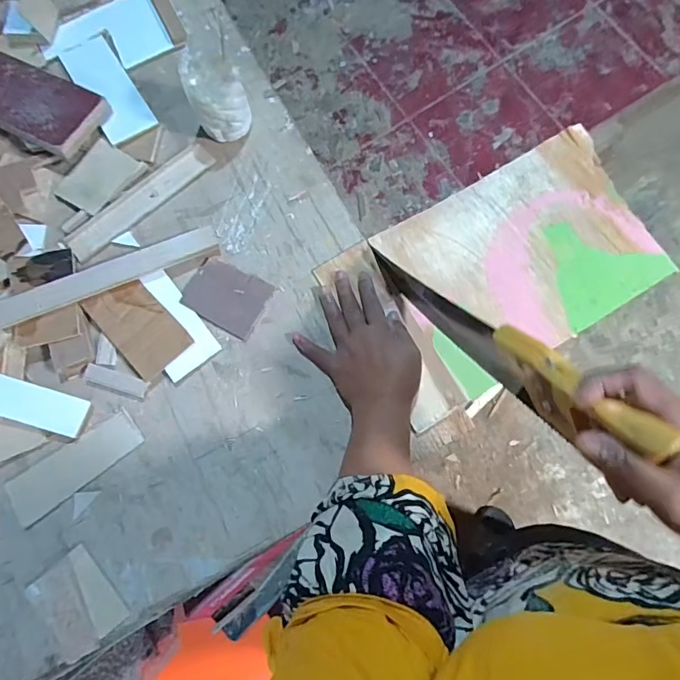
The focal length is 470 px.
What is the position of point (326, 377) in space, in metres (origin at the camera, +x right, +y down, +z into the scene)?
(-0.016, 0.042, 0.531)

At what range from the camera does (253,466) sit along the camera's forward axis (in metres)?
0.52

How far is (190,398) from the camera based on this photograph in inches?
21.03

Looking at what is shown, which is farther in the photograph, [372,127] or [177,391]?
[372,127]

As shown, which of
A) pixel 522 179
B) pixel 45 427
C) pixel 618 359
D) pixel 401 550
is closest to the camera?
pixel 401 550

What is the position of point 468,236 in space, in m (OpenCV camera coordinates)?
(0.152, -0.123, 0.562)

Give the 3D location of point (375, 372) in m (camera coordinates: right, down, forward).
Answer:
(0.037, 0.034, 0.502)

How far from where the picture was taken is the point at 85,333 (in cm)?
54.1

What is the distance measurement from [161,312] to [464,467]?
87.7cm

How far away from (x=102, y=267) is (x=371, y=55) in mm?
1053

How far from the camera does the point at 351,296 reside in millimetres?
540

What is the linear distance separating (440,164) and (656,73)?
59.7 cm

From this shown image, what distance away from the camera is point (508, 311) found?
0.54m

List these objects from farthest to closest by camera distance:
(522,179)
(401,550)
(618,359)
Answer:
(618,359) → (522,179) → (401,550)

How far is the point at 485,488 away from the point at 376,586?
95.6 centimetres

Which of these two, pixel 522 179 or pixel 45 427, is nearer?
pixel 45 427

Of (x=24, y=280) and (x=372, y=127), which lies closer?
(x=24, y=280)

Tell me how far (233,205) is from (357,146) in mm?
755

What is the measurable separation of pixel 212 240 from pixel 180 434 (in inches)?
9.14

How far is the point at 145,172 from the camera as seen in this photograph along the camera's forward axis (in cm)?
59.0

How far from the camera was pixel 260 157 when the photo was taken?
23.34 inches

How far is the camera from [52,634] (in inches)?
18.75

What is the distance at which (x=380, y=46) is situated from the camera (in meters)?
1.28
